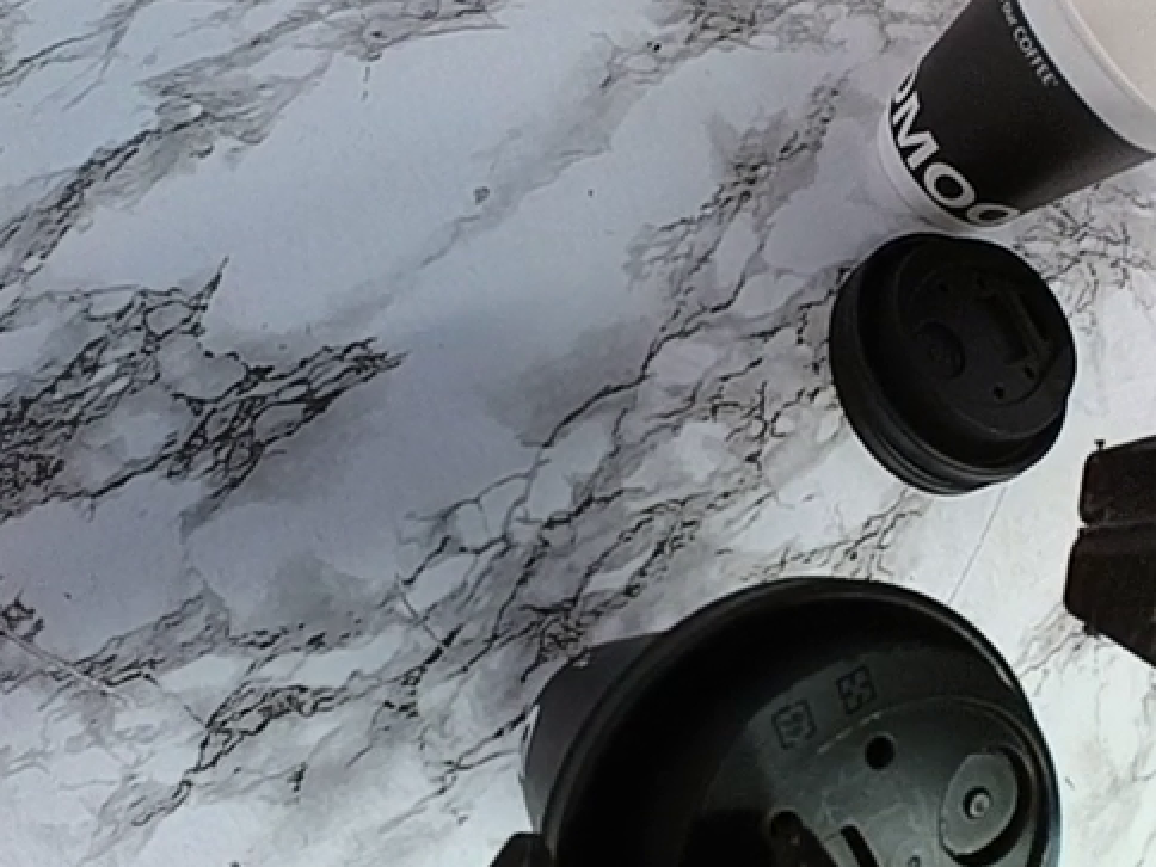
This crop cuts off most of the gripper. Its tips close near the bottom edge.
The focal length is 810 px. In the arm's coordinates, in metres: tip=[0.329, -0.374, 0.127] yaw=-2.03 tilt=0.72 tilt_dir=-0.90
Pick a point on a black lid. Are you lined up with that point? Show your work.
Black lid: pixel (951, 335)
Spot straight below the gripper: (662, 865)
Gap right in the image ≈ 0.132 m
Gap up in the image ≈ 0.115 m
Image right, in the arm's axes = (cos(yaw), sin(yaw)) = (cos(-2.03), sin(-2.03)) = (-0.443, -0.896)
Image up, in the arm's axes = (-sin(yaw), cos(yaw)) = (0.896, -0.443)
Move = gap right * image right + gap up * image up = 0.132 * (-0.443, -0.896) + 0.115 * (0.896, -0.443) = (0.045, -0.169) m
Target = tip + move = (0.329, -0.374) + (0.045, -0.169) = (0.374, -0.543) m
Distance to move = sqrt(0.045^2 + (-0.169)^2) = 0.175 m
Lined up (within 0.02 m)? 0.175 >= 0.02, so no
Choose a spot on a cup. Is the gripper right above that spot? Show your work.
Cup: pixel (1078, 70)
Spot straight below the gripper: (662, 865)
Gap right in the image ≈ 0.133 m
Gap up in the image ≈ 0.172 m
Image right, in the arm's axes = (cos(yaw), sin(yaw)) = (cos(-2.03), sin(-2.03)) = (-0.443, -0.896)
Image up, in the arm's axes = (-sin(yaw), cos(yaw)) = (0.896, -0.443)
Move = gap right * image right + gap up * image up = 0.133 * (-0.443, -0.896) + 0.172 * (0.896, -0.443) = (0.095, -0.195) m
Target = tip + move = (0.329, -0.374) + (0.095, -0.195) = (0.424, -0.569) m
Distance to move = sqrt(0.095^2 + (-0.195)^2) = 0.217 m
Lined up (within 0.02 m)? 0.217 >= 0.02, so no
